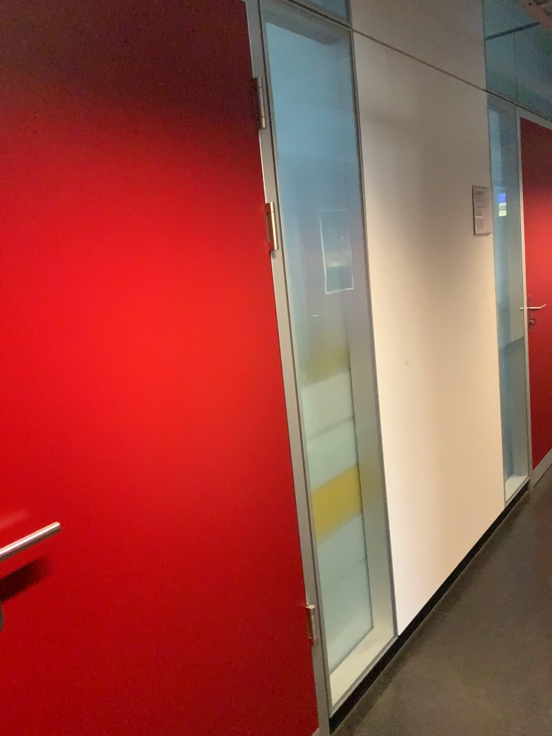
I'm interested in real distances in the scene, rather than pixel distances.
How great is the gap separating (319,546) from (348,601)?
0.85ft

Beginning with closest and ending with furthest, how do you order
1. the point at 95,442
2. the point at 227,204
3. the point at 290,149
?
the point at 95,442, the point at 227,204, the point at 290,149

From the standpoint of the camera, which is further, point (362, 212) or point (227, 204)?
point (362, 212)

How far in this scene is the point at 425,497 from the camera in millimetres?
2434

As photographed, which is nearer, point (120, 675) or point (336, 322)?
point (120, 675)

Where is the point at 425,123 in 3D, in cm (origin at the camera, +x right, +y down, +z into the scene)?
(59, -92, 238)

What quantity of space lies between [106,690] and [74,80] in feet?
3.85

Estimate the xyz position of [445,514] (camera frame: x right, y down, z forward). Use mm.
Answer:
(725, 656, 2594)

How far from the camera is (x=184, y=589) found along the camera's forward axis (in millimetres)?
1382

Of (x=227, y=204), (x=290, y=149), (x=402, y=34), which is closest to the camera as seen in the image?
(x=227, y=204)

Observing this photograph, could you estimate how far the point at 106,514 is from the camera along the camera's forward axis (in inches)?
47.6

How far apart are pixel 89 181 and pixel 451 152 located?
1.88m

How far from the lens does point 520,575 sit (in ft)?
8.79

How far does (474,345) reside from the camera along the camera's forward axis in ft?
9.22

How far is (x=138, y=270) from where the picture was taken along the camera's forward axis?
4.13 ft

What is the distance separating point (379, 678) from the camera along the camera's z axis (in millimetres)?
2117

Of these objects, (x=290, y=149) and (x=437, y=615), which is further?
(x=437, y=615)

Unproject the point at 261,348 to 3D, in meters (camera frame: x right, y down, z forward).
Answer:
(-0.03, -0.03, 1.61)

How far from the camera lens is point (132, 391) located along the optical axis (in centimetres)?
126

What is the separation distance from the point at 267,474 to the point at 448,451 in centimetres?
124

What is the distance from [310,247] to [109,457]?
1.10 metres

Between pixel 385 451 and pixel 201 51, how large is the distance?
140 cm

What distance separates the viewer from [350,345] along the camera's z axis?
6.73ft
